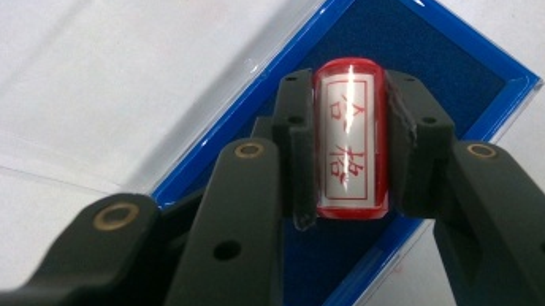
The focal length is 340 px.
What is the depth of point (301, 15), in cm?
15.2
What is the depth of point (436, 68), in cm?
13.1
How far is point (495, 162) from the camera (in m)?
0.076
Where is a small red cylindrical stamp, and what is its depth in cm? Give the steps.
Pixel: (349, 91)
Endpoints: (349, 57), (352, 217)
Apparent span = √((352 − 349)² + (217 − 57)²) = 160 px
Actual span ≈ 4.8 cm
Depth = focal length × actual span / apparent span = 340 × 4.8 / 160 = 10.2 cm
